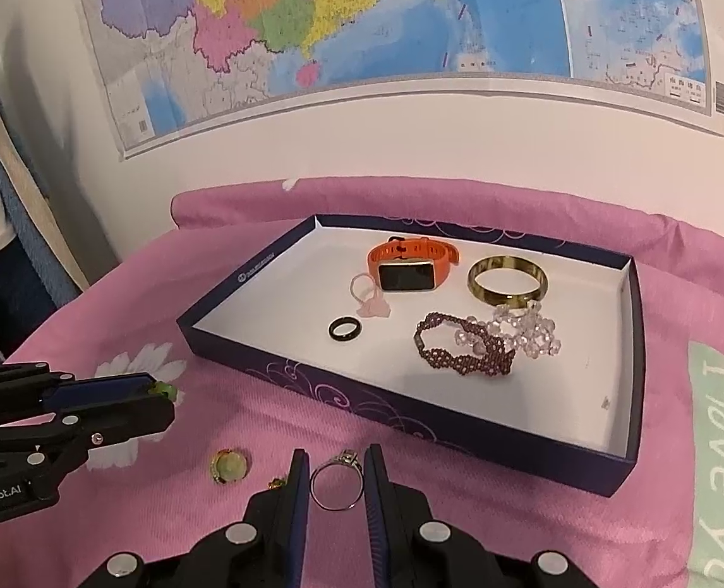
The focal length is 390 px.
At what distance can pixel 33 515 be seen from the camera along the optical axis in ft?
0.521

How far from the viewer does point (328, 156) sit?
0.454 meters

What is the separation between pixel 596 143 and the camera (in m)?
0.290

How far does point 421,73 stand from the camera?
13.43 inches

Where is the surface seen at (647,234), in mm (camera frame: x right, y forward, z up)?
(259, 281, 68)

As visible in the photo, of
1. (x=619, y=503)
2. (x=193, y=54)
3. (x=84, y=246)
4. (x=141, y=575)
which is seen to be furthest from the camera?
(x=84, y=246)

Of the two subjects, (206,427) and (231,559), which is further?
(206,427)

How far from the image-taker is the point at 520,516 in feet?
0.459

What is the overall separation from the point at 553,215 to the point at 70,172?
1.161 metres

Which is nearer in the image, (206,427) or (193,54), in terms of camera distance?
(206,427)

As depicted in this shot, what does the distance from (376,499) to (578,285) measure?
0.835 feet

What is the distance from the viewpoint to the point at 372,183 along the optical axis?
16.78 inches

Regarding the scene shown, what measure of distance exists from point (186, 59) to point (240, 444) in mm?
546

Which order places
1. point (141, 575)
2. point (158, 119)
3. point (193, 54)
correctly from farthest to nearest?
point (158, 119), point (193, 54), point (141, 575)

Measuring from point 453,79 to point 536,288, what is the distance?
8.44 inches

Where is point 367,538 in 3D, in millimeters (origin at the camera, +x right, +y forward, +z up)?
(4, 144, -105)

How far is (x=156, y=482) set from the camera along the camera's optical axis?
18.1 centimetres

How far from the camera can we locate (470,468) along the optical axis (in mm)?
166

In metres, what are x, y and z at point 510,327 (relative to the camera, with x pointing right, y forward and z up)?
(0.095, 0.235, -0.019)

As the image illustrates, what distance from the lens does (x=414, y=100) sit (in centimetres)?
36.2

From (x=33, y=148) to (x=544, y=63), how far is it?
1.467m

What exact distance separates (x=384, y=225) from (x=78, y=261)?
53.80 inches

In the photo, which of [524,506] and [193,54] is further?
[193,54]
